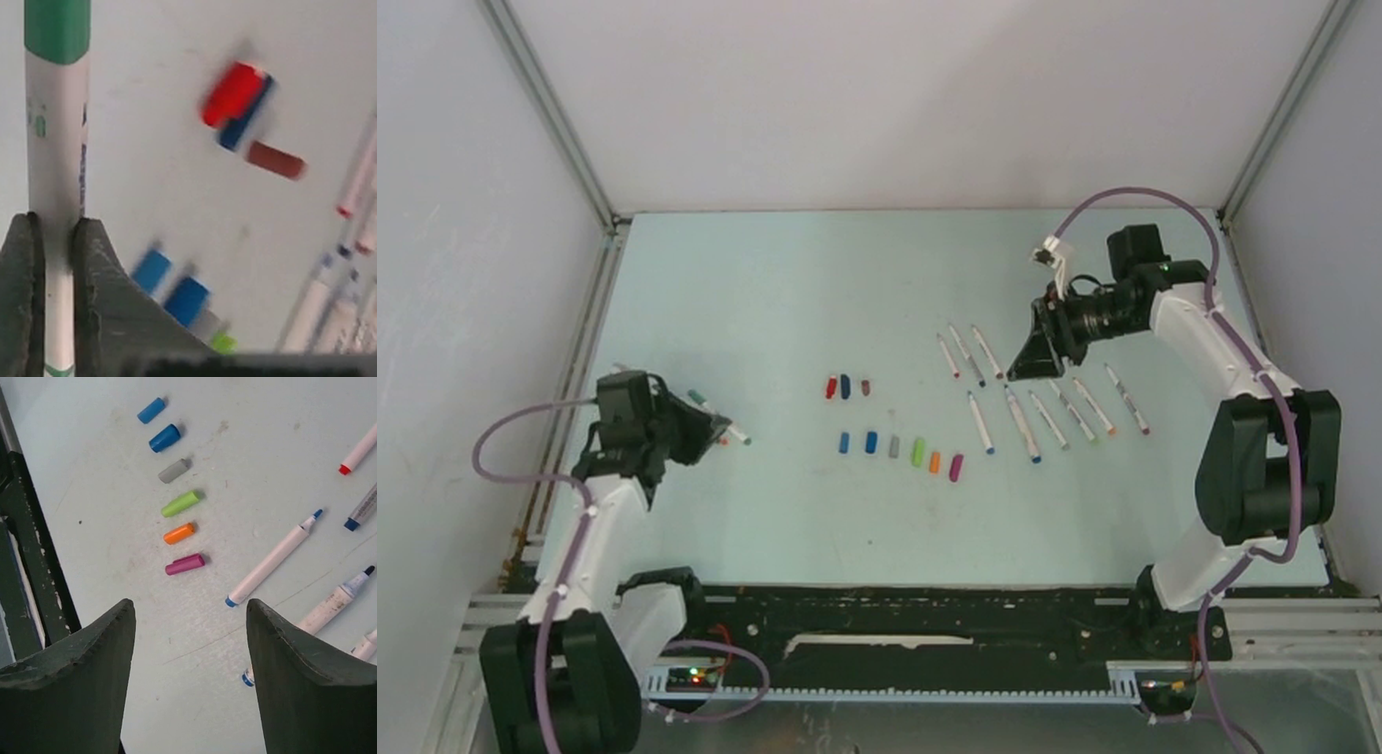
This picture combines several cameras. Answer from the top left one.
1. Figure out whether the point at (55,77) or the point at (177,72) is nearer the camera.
point at (55,77)
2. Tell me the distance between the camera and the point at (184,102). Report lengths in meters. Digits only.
0.303
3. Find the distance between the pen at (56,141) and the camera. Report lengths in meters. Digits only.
0.125
